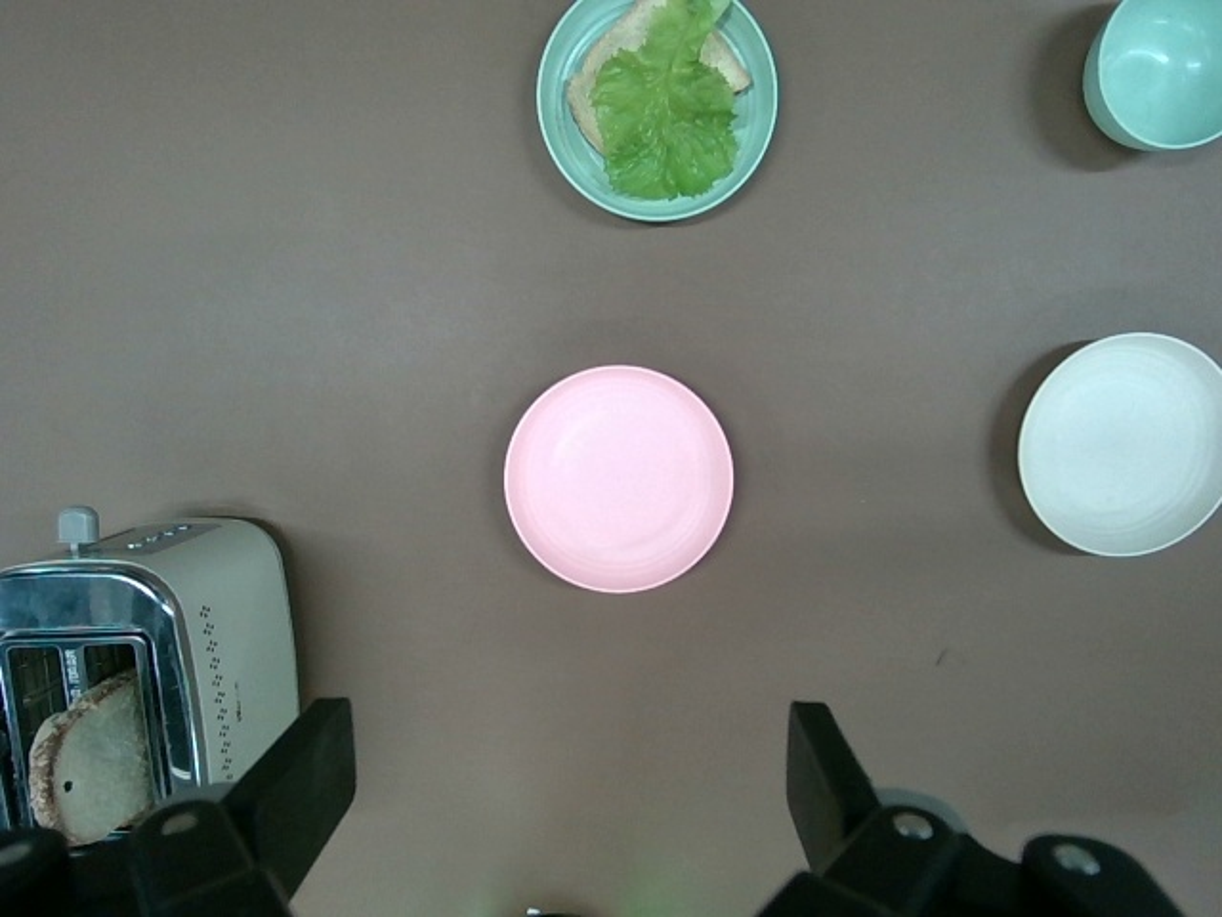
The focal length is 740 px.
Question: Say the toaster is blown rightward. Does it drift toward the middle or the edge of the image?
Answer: The middle.

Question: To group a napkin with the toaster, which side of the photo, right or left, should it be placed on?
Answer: Left.

